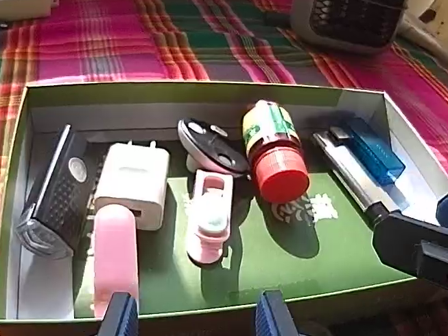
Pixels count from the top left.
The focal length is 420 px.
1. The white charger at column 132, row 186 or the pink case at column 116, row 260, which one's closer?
pink case
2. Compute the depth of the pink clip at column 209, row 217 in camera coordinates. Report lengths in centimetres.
19.0
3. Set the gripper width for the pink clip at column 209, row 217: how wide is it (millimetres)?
19
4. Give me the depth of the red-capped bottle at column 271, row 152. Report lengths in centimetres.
22.1
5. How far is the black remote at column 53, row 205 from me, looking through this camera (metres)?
0.178
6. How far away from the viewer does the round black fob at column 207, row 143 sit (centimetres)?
22.8
